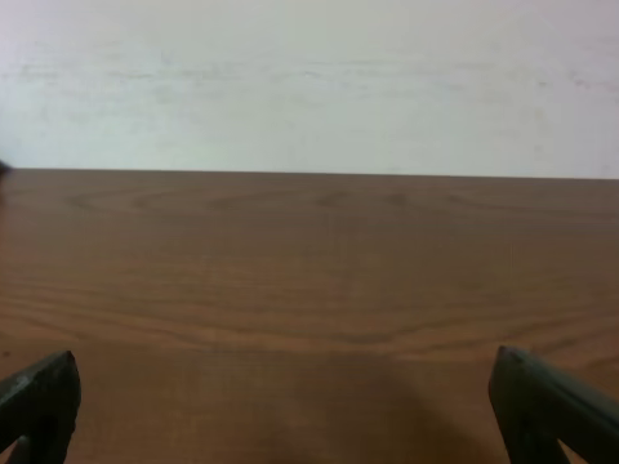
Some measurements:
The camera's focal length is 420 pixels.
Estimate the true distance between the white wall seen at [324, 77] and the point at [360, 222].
roughly 0.192 metres
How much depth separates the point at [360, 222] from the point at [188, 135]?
roughly 0.082 metres
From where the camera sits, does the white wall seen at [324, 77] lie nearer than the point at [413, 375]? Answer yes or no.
no
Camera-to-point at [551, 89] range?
roughly 0.534 metres
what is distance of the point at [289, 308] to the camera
roughly 0.365 metres
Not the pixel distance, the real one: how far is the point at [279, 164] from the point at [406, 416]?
roughly 0.402 metres
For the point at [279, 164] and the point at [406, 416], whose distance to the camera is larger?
the point at [279, 164]
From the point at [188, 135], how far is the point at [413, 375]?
roughly 0.437 metres
